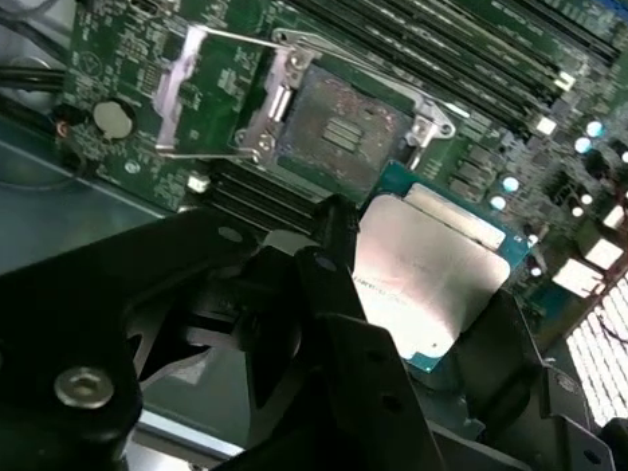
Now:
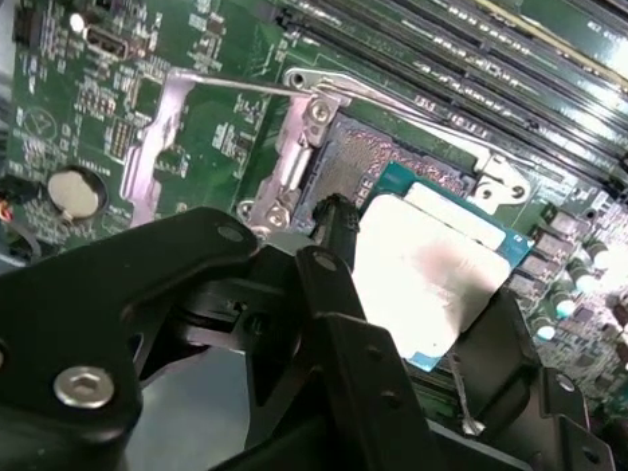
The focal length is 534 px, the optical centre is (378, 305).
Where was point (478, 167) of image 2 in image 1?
[414, 108]
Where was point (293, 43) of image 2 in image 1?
[279, 10]
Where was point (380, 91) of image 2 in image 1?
[342, 48]
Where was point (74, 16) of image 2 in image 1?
out of view
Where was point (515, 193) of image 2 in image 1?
[444, 131]
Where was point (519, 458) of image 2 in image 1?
on the gripper
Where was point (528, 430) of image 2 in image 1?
on the gripper
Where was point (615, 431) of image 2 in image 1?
on the gripper
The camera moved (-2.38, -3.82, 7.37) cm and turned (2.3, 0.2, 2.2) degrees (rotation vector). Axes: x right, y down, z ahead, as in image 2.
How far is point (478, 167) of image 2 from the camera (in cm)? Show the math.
Same point in image 1: (414, 108)
Lens distortion: small
Corrected for the turn = (414, 108) rotated by (-2.3, -0.2, -2.2) degrees = (405, 131)
Shift in x = 405 - 478 = -73 px
Pixels from centre = 405 - 378 = 27 px
Depth = (focal length * move right - pixels from centre * move ahead) / shift = (534 * (-2.38) - 27 * 7.37) / (-73) = (-1270.92 - 198.99) / (-73) = -1469.91 / (-73) = 20.1 cm
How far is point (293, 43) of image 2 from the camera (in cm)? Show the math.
Same point in image 1: (279, 10)
Lens distortion: small
Corrected for the turn = (279, 10) rotated by (-2.3, -0.2, -2.2) degrees = (269, 41)
Shift in x = 269 - 293 = -24 px
Pixels from centre = 269 - 378 = -109 px
Depth = (focal length * move right - pixels from centre * move ahead) / shift = (534 * (-2.38) - (-109) * 7.37) / (-24) = (-1270.92 - (-803.33)) / (-24) = -467.59 / (-24) = 19.5 cm
